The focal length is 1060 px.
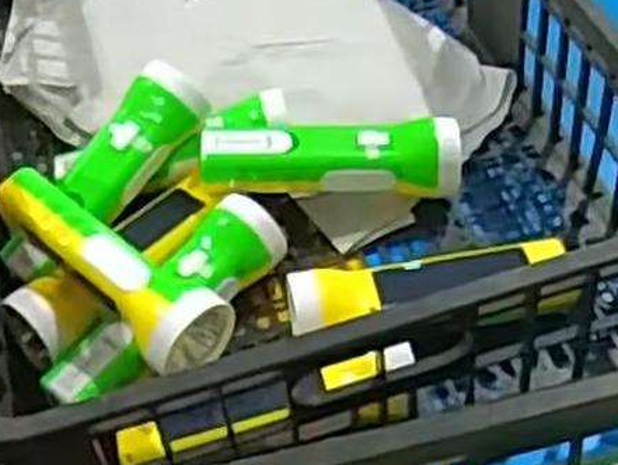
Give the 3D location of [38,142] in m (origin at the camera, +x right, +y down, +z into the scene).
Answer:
(-0.202, -0.067, 0.788)

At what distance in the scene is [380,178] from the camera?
684 mm

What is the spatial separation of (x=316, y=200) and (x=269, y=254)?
7.2cm

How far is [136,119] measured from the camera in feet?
2.225

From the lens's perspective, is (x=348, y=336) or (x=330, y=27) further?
(x=330, y=27)

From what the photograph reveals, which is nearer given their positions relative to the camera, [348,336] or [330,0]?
[348,336]

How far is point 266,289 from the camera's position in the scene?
26.50 inches

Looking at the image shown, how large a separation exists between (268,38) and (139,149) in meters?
0.181

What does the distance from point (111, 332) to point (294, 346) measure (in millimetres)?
160

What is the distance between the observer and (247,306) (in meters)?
0.665

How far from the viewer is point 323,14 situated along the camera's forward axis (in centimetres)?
82.3

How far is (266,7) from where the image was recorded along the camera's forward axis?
0.834 meters

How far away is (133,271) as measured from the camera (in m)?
0.589

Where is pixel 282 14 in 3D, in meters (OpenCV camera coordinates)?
(-0.021, -0.172, 0.830)

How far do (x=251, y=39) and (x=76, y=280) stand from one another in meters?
0.268

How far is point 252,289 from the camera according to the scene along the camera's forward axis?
66.7cm

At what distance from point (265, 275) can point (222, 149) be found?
0.085 m

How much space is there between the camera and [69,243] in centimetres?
60.8

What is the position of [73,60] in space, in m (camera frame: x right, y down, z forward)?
(-0.187, -0.136, 0.830)

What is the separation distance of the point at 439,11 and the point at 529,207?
0.692ft
